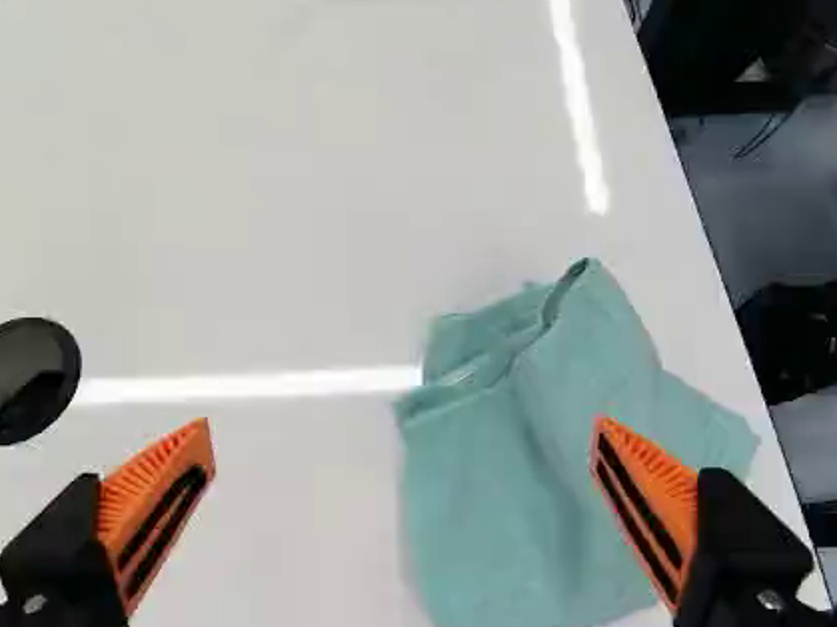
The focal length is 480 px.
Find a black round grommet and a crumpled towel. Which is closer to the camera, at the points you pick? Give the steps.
Black round grommet: pixel (16, 382), depth: about 32.5 cm
Crumpled towel: pixel (530, 494), depth: about 27.5 cm
Compare the depths: 27.5 < 32.5
Closer: crumpled towel
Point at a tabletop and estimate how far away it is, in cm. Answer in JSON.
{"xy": [200, 144], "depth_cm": 39.0}
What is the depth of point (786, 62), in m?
1.34
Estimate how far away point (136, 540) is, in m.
0.13
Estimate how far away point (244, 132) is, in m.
0.39
